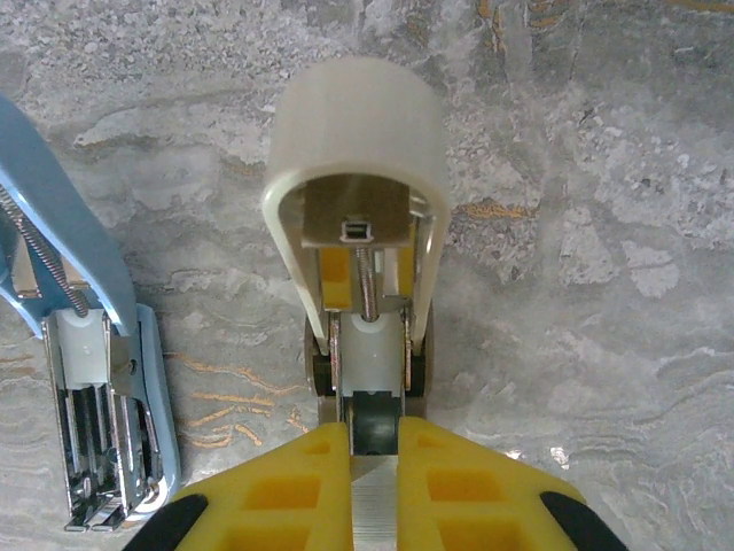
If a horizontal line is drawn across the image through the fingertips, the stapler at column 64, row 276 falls above it.
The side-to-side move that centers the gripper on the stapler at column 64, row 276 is 7 cm left.
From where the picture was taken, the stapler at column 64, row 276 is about 10 cm away.
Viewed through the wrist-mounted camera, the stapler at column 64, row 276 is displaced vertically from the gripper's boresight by 3 cm up.
